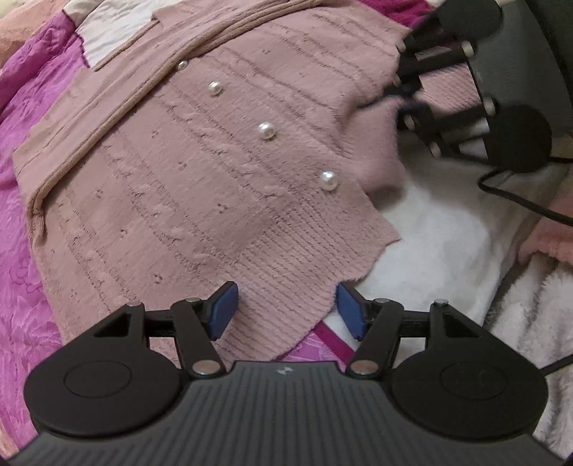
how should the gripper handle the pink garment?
pinch gently, don't snag the yarn
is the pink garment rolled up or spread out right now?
mostly spread out
Does the surface at [286, 362] appear deeper in the image than the surface at [480, 169]? Answer yes or no.
no
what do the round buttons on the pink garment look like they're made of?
They look like pearly plastic.
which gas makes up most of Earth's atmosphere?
nitrogen
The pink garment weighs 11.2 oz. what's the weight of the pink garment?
The pink garment weighs 11.2 oz.
Range to the spot at [441, 229]? Roughly is fine.
I'd estimate 6 inches.
Which would the camera see as farther away: the surface at [192, 304] or the dusty-pink knit cardigan at [215, 172]?
The dusty-pink knit cardigan at [215, 172] sits farther back.
